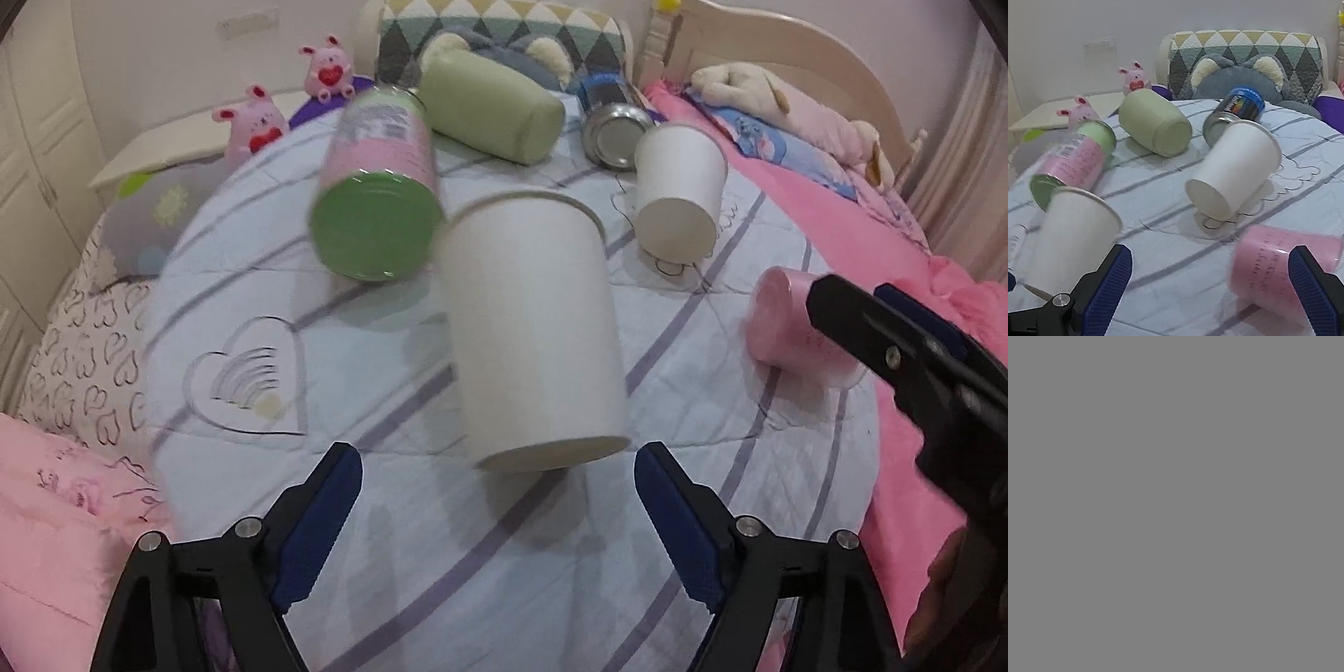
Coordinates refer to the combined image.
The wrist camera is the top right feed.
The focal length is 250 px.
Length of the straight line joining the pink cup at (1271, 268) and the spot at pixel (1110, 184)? Close to 8.8 in.
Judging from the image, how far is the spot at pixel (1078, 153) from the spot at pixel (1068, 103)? Looks like 54.7 in.
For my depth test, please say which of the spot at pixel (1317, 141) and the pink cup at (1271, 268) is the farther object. Farther: the spot at pixel (1317, 141)
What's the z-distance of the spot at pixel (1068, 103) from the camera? Approximately 58.1 in.
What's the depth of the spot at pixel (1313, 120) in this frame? 14.7 in.
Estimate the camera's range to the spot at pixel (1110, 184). Close to 12.1 in.
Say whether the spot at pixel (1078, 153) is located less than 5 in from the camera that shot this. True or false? false
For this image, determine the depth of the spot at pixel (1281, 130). 13.8 in or so.
